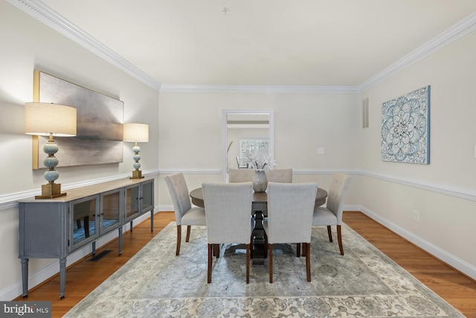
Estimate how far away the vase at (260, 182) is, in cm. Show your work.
Endpoints: (259, 169), (259, 192)
True span ≈ 26.7 cm
Apparent span = 192 − 169 = 23 px
Focal length ≈ 230 px
Distance from the camera = focal length × true span / apparent span = 230 × 26.7 / 23 = 267.0 cm
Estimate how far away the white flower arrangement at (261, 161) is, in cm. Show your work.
Endpoints: (247, 159), (275, 163)
True span ≈ 33.1 cm
Apparent span = √((275 − 247)² + (163 − 159)²) = 28 px
Distance from the camera = focal length × true span / apparent span = 230 × 33.1 / 28 = 271.9 cm
